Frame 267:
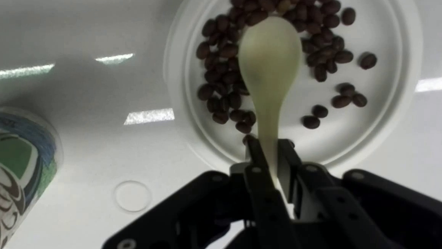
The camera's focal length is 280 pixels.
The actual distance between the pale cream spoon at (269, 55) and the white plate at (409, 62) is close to 8.7 cm.
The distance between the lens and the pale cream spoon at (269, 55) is 17.3 cm.
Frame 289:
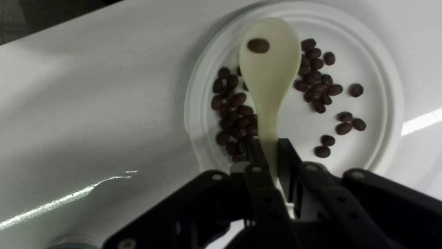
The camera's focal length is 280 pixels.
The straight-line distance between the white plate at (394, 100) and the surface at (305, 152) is 7.5 cm.
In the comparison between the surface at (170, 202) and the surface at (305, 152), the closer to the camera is the surface at (170, 202).
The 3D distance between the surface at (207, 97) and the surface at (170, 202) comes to 10.6 cm.
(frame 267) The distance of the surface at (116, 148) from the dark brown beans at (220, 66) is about 9.3 cm.
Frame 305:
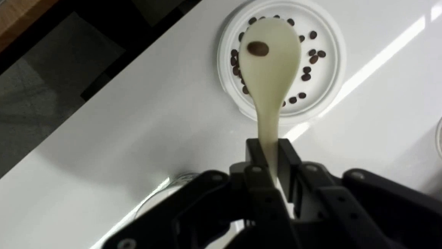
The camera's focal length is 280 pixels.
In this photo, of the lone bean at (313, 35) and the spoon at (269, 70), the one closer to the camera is the spoon.
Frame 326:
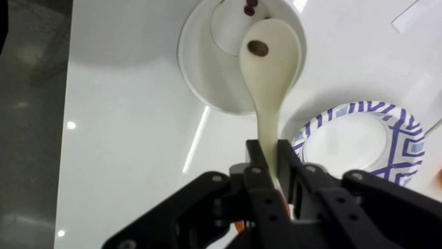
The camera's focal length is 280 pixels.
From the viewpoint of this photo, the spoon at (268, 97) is 17.3 cm away.
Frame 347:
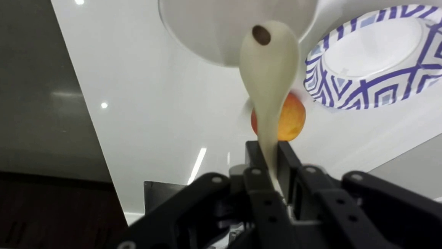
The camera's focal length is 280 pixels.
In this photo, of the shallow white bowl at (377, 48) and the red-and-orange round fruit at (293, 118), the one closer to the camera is the shallow white bowl.
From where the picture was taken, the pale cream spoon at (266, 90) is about 17.2 cm away.
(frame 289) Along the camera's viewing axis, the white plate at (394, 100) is 20.5 cm out.
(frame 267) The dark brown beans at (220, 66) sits 17.7 cm from the camera.
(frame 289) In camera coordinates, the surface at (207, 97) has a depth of 19.8 cm.
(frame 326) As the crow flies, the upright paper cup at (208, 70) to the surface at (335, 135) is 19.7 cm.
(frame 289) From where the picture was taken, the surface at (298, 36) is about 19.7 cm away.
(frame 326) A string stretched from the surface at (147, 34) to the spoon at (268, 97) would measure 18.2 cm.
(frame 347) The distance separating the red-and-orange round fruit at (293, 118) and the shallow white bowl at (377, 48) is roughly 12.5 cm.
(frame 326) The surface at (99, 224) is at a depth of 45.8 cm.
